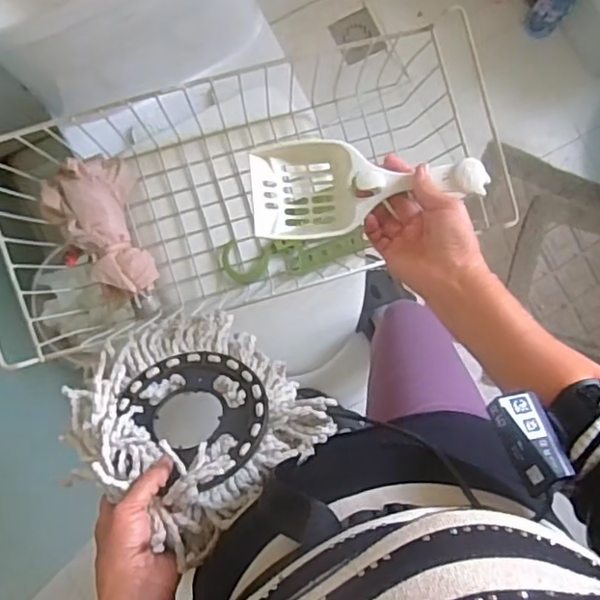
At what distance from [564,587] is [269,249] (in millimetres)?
729

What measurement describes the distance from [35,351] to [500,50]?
1.24 metres

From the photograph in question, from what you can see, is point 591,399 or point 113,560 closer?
point 591,399

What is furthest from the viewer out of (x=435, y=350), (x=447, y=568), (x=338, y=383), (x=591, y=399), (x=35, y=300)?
(x=338, y=383)

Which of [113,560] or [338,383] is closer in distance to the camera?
[113,560]

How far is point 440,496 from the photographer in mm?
448

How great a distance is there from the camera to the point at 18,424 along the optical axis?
2.677 feet

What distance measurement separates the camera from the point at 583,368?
16.98 inches

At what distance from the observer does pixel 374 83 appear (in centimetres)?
93.3

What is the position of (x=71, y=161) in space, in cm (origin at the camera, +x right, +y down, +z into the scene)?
(-30.8, -18.8, 87.4)

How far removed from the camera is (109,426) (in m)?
0.59

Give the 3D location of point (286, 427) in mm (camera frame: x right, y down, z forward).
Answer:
(-11, 125, 598)

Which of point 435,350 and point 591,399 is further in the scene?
point 435,350

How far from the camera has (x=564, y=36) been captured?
1344 mm

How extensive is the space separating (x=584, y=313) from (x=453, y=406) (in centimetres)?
87.5

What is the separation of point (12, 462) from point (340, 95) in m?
0.68

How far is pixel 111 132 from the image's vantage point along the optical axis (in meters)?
0.93

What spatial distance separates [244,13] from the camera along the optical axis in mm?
960

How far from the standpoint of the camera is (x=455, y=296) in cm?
51.5

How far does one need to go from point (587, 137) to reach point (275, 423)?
3.842 feet

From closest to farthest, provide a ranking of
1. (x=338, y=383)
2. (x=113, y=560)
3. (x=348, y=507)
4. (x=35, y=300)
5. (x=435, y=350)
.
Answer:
(x=348, y=507), (x=113, y=560), (x=435, y=350), (x=35, y=300), (x=338, y=383)

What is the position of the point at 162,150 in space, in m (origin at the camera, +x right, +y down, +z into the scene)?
(-0.202, -0.223, 0.945)

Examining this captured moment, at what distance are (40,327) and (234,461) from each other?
68.6 cm
